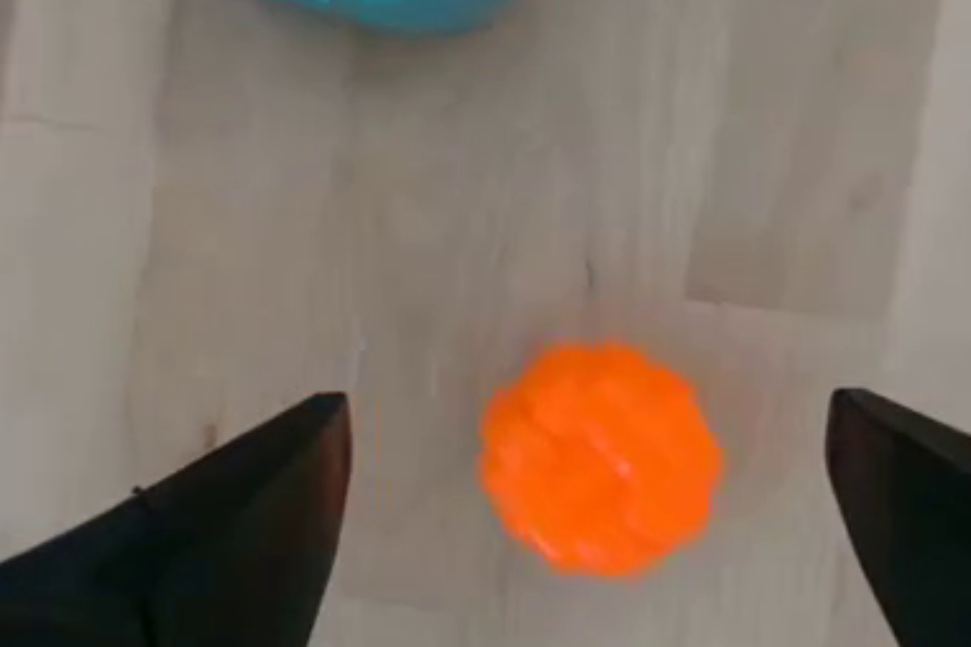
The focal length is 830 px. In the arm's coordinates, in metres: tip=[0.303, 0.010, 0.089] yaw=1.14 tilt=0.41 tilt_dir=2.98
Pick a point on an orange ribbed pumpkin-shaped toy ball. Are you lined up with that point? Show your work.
Orange ribbed pumpkin-shaped toy ball: at (601, 461)
Going straight down, the gripper lands at: (591, 369)
Error right in the image ≈ 0.003 m
Error up in the image ≈ -0.021 m
Image right, in the arm's axes = (cos(yaw), sin(yaw)) = (cos(1.14), sin(1.14)) = (0.418, 0.909)
Image up, in the arm's axes = (-sin(yaw), cos(yaw)) = (-0.909, 0.418)
Move = error right × image right + error up × image up = 0.003 × (0.418, 0.909) + (-0.021) × (-0.909, 0.418) = (0.020, -0.006) m
Target = tip + move = (0.303, 0.010) + (0.020, -0.006) = (0.323, 0.004) m
Length of the move = √(0.020² + (-0.006)²) = 0.021 m
Lined up (within 0.02 m)? 0.021 ≥ 0.02, so no
